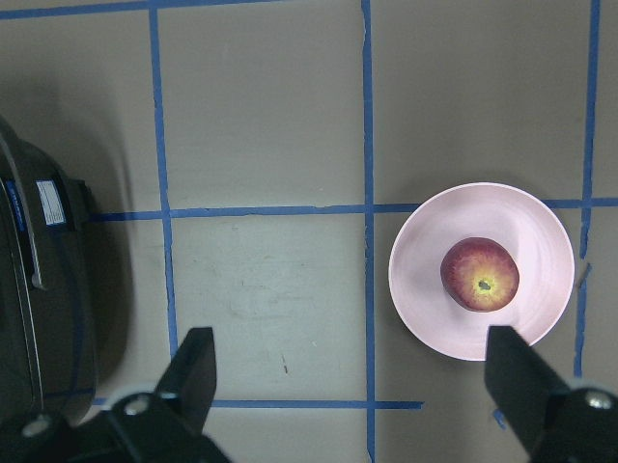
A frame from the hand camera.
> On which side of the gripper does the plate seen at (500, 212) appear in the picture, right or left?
Right.
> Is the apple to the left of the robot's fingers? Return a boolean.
False
